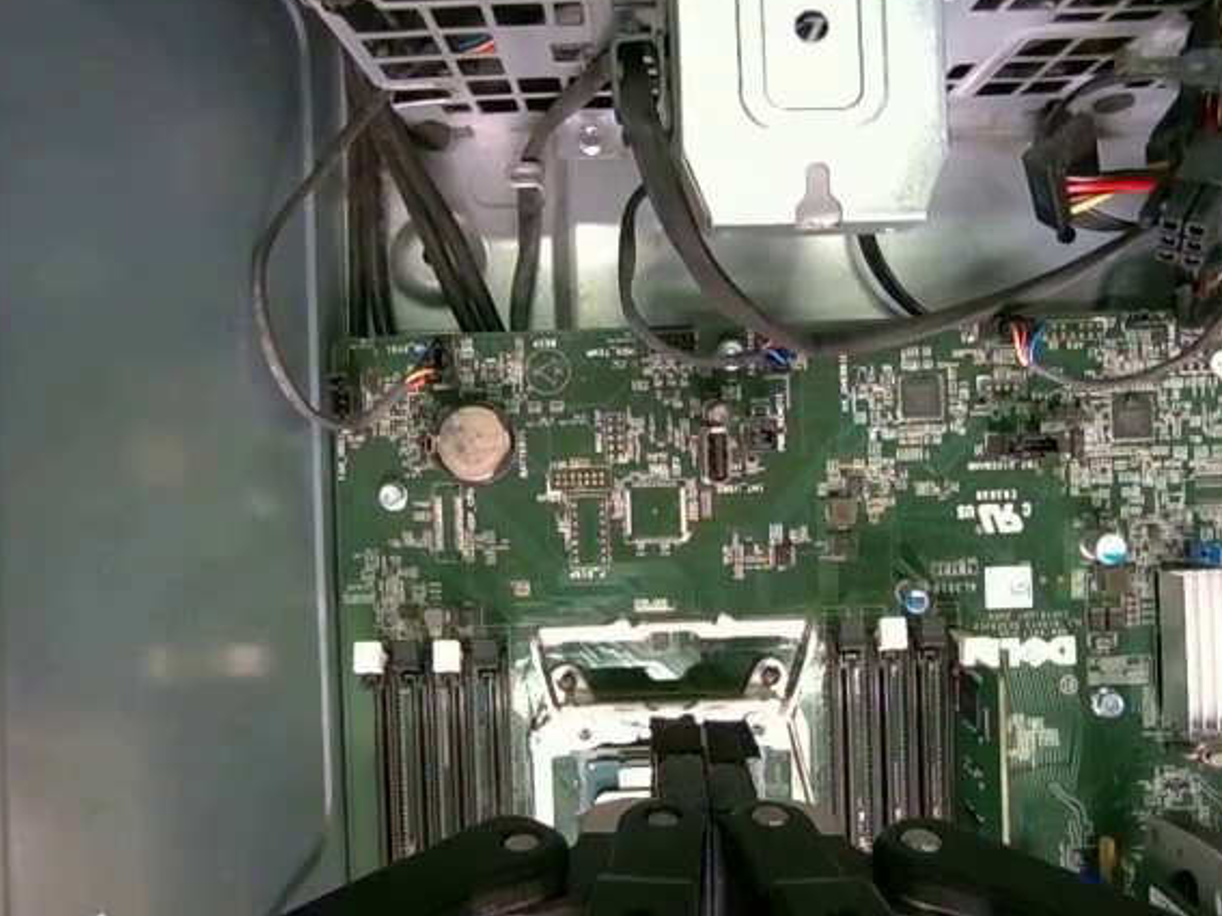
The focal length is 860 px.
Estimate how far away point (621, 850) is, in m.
0.100
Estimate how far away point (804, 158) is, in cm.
15.3
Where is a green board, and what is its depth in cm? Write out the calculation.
Position in the image: (643, 488)
Edge pixels: (341, 614), (1155, 605)
Size in pixels = √((1155 - 341)² + (614 - 605)²) = 814 px
Physical size ≈ 22.6 cm
Distance from the camera = focal length × physical size / size in pixels = 860 × 22.6 / 814 = 23.9 cm
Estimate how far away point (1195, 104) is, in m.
0.158
